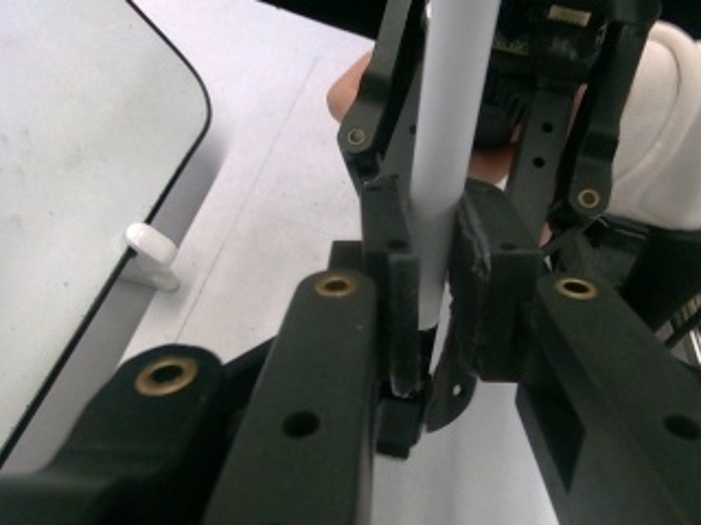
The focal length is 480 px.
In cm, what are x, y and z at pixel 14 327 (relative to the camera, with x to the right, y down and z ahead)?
(-11.3, 2.2, 17.0)

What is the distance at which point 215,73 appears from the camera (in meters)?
0.358

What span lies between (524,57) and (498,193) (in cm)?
6.1

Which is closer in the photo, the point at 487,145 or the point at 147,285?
the point at 487,145

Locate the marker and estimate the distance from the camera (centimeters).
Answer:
[447, 132], 9.2 centimeters

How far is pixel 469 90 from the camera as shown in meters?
0.087

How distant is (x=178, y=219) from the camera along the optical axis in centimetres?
26.7

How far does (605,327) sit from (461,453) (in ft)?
0.577

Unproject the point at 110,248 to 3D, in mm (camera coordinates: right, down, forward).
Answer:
(-99, -6, 206)

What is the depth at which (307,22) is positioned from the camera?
0.436 m

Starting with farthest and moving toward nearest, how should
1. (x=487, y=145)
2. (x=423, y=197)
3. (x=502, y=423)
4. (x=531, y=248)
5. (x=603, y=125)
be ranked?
(x=502, y=423) > (x=487, y=145) > (x=603, y=125) > (x=423, y=197) > (x=531, y=248)

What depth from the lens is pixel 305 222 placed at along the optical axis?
0.940ft

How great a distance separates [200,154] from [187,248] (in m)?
0.075

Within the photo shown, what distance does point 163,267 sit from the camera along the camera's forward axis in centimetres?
22.0

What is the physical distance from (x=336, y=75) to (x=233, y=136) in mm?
122

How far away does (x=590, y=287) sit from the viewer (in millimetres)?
75

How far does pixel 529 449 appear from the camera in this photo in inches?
9.00

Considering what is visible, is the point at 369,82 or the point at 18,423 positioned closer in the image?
the point at 369,82
